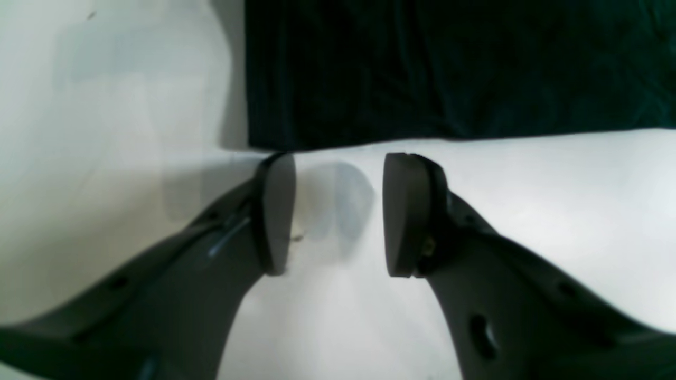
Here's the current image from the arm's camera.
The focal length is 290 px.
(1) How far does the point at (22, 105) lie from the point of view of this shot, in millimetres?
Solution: roughly 106 mm
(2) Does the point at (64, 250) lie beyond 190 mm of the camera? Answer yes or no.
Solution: no
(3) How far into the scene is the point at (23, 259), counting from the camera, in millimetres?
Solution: roughly 101 mm
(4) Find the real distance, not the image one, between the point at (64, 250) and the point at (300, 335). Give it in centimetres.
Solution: roughly 9.2 cm
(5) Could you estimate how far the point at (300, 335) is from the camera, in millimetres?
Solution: roughly 110 mm
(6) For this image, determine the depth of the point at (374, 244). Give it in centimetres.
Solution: roughly 11.8 cm
